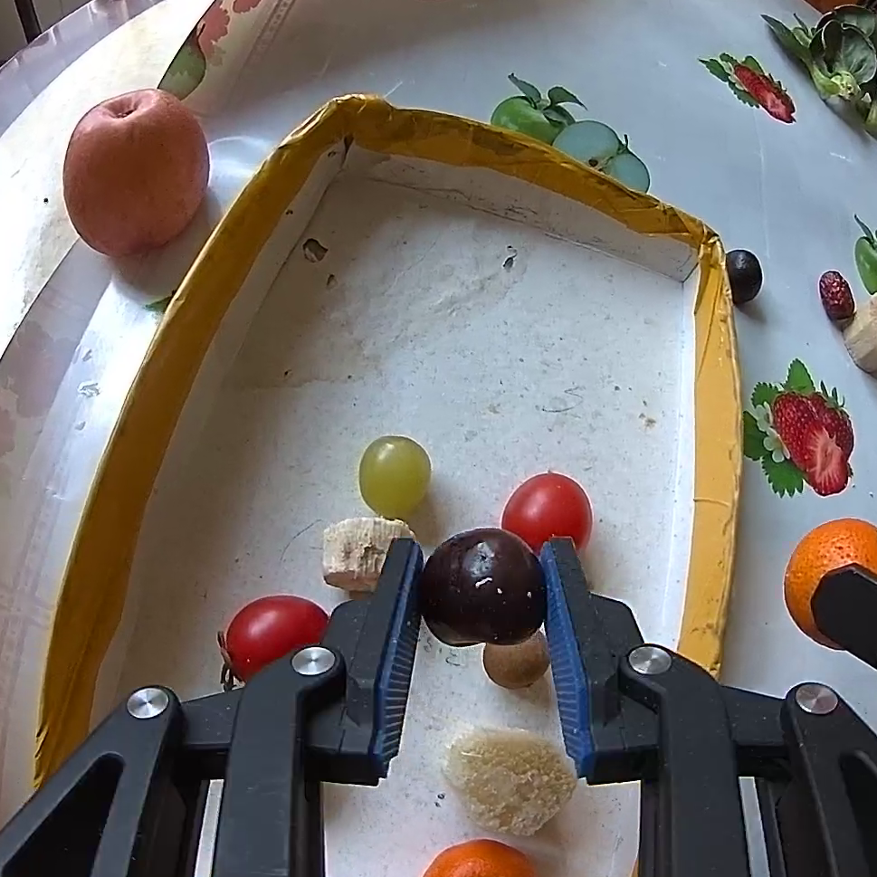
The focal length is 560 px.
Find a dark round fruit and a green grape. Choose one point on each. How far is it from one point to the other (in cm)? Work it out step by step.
Dark round fruit: at (484, 591), depth ≈ 10.7 cm
Green grape: at (394, 464), depth ≈ 17.6 cm
Gap in the image plane ≈ 3.4 cm
Depth gap = 17.6 − 10.7 = 6.9 cm
Straight-line distance = √(gap in the image plane² + depth gap²) = √(3.4² + 6.9²) = 7.7 cm
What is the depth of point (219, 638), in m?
0.16
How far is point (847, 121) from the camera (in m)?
0.37
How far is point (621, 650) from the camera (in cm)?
8.5
